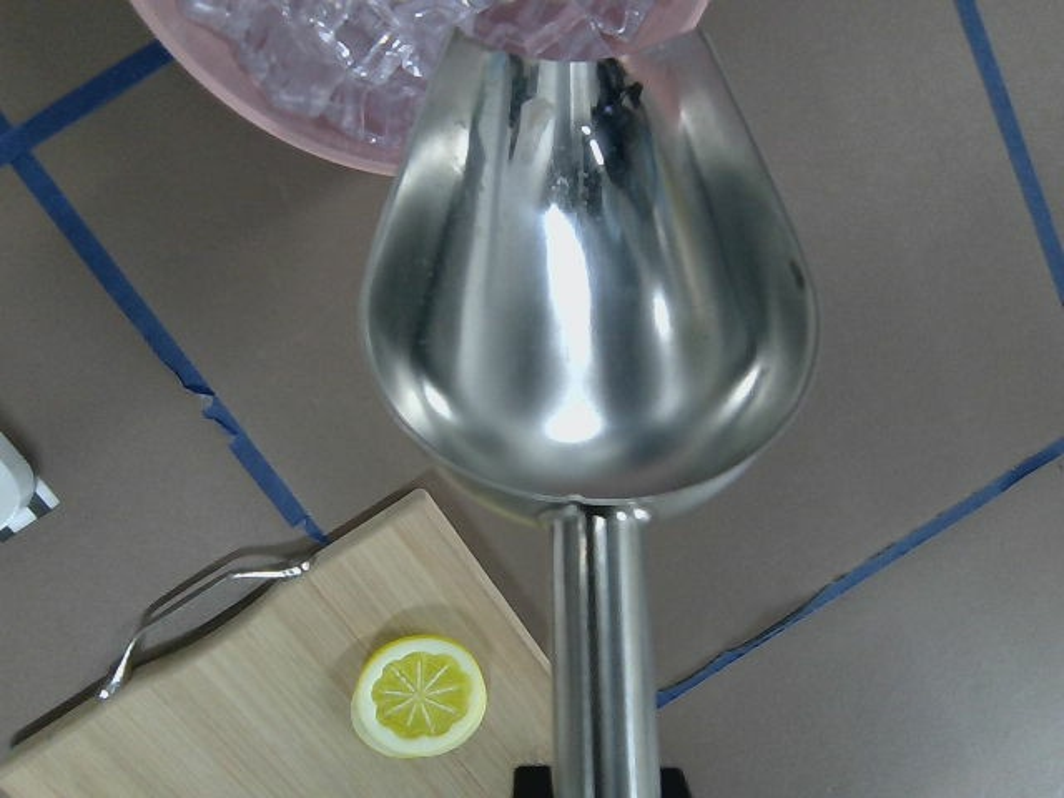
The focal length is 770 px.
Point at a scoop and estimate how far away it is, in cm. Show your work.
Location: (589, 308)
Endpoints: (442, 464), (813, 304)
Size in the image = √((813 − 442)² + (464 − 304)²) = 404 px
Real size ≈ 6.8 cm
Distance = focal length × real size ÷ size in the image = 770 × 6.8 ÷ 404 = 13.0 cm
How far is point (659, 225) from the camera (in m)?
0.120
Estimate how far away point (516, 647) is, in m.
0.391
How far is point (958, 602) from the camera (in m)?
0.451
